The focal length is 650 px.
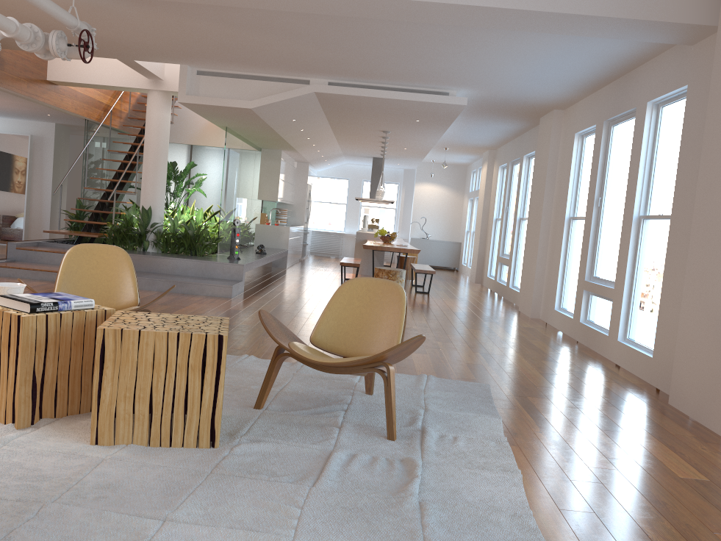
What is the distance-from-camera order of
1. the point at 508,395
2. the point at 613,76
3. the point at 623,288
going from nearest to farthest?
the point at 508,395
the point at 623,288
the point at 613,76

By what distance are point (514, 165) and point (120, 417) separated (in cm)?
972

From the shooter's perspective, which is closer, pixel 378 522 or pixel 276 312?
pixel 378 522

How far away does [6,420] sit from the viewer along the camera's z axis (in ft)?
9.66

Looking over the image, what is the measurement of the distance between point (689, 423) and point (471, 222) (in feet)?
37.7

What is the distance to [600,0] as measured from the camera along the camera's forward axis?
4507mm

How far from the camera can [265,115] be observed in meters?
8.35

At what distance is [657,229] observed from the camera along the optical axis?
216 inches

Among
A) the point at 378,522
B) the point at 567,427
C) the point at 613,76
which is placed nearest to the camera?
the point at 378,522

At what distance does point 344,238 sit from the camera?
698 inches

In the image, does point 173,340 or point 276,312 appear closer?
point 173,340

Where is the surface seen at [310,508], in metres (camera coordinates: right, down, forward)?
(-0.18, 0.87, 2.39)

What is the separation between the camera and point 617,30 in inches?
189

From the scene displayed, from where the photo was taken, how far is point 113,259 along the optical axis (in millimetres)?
4608

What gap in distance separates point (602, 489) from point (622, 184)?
4.18m

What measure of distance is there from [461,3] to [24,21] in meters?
4.44

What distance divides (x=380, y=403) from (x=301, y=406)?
48 cm

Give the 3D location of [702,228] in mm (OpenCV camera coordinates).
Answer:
(2260, -275, 4329)

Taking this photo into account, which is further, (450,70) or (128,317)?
(450,70)

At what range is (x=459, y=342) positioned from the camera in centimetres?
621

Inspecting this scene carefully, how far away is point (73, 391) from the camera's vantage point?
313cm

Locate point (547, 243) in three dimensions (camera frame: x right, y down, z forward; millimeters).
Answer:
(2432, -349, 8512)

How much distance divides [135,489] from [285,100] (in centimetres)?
604
